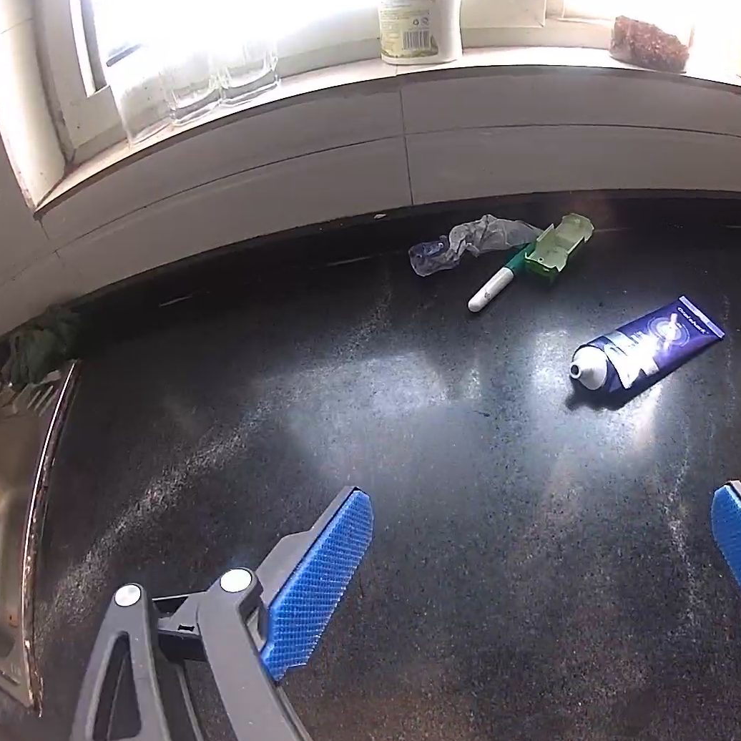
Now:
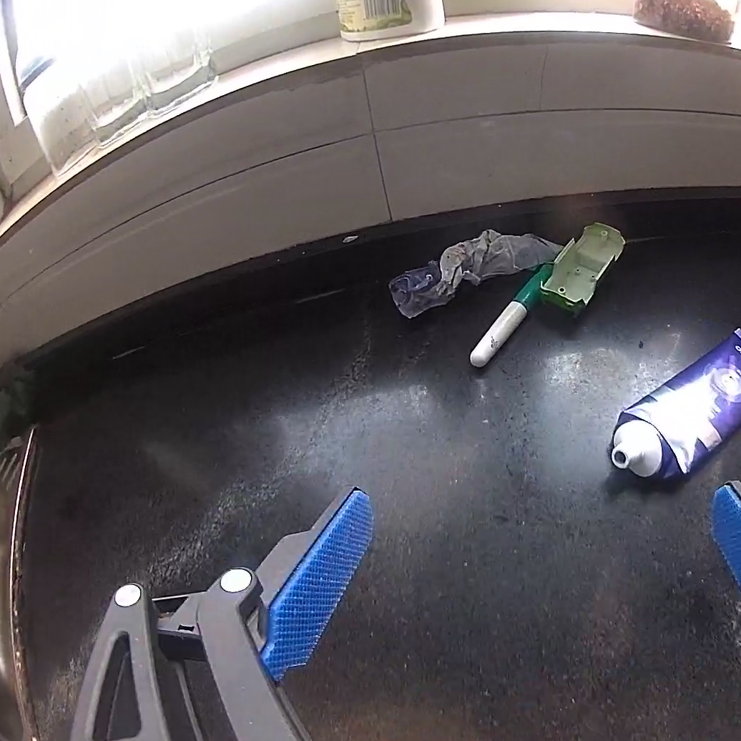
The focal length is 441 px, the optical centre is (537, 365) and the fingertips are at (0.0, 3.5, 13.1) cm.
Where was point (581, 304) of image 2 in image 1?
[555, 270]
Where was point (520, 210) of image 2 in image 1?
[516, 201]
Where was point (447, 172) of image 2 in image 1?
[459, 169]
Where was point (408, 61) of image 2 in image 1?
[435, 84]
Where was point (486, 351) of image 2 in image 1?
[481, 300]
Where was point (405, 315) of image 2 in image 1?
[419, 274]
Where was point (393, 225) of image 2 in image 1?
[415, 208]
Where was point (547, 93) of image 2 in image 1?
[541, 112]
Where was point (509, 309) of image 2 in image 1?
[500, 273]
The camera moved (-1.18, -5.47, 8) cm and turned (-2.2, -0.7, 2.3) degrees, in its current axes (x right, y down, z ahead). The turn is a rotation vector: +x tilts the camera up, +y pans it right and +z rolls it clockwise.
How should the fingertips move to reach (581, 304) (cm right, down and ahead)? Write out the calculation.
Match in image 1: (555, 270)
Lens distortion: small
Corrected for the turn = (555, 270) rotated by (2.2, 0.7, -2.3) degrees = (556, 251)
Disparity in y = 251 - 304 = -53 px
Pixels from centre = 251 - 365 = -114 px
Depth = (focal length * move down - pixels from centre * move ahead) / disparity = (441 * (-5.47) - (-114) * 8) / (-53) = (-2412.27 - (-912)) / (-53) = -1500.27 / (-53) = 28.3 cm
Right of the camera = (x - centre x) * depth / focal length = (581 - 537) * 28.3 / 441 = 2.8 cm
Down from the camera = (y - centre y) * depth / focal length = (304 - 365) * 28.3 / 441 = -3.9 cm
From the fingertips = (right, down, depth) - fingertips = (2.8, -3.9, 28.3) - (0.0, 3.5, 13.1) = (2.8, -7.4, 15.2) cm
Would the fingertips close on that exact spot? no
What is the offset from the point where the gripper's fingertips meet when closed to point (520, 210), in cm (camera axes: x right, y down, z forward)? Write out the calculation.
Match in image 1: (516, 201)
Lens distortion: too large to triangulate
Depth ≈ 31.5 cm
Right of the camera ≈ -1.3 cm
Down from the camera ≈ -11.6 cm
From the fingertips = (right, down, depth) - fingertips = (-1.3, -11.6, 31.5) - (0.0, 3.5, 13.1) = (-1.3, -15.1, 18.4) cm
Would the fingertips close on that exact spot? no
